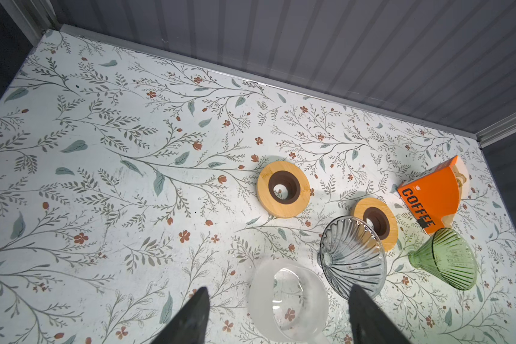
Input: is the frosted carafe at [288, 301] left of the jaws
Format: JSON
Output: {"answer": false}
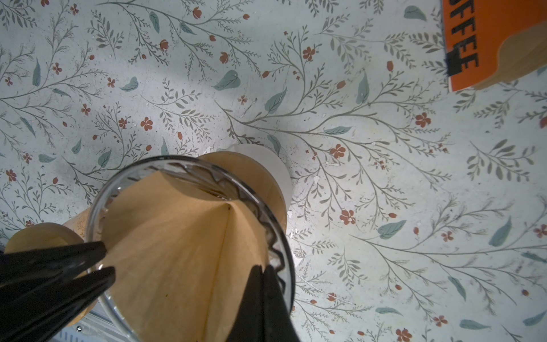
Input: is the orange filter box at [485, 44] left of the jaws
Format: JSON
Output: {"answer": false}
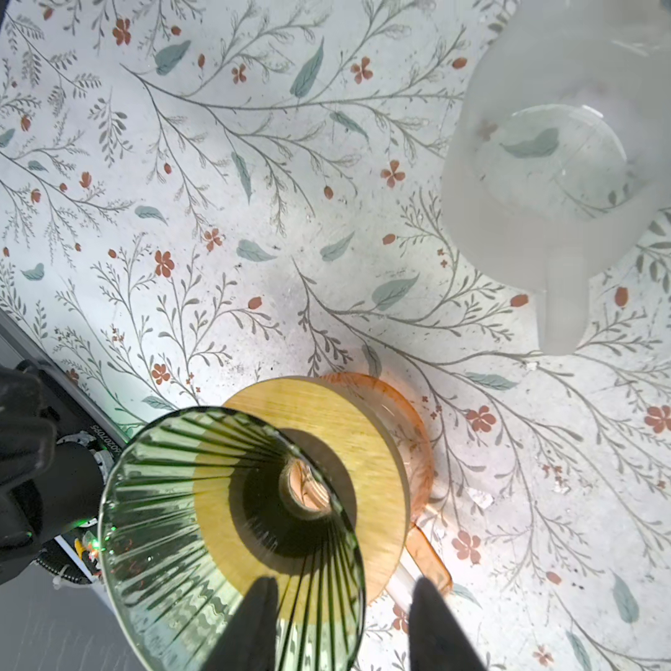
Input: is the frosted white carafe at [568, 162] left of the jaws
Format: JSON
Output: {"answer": false}
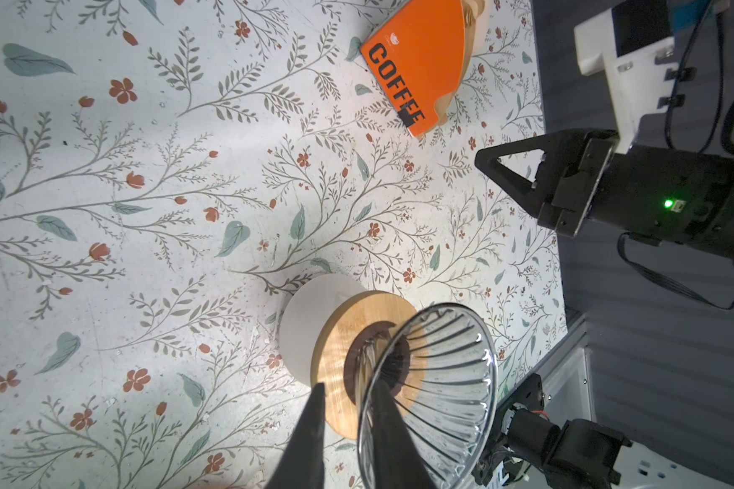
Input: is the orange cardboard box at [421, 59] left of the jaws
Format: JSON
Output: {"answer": false}
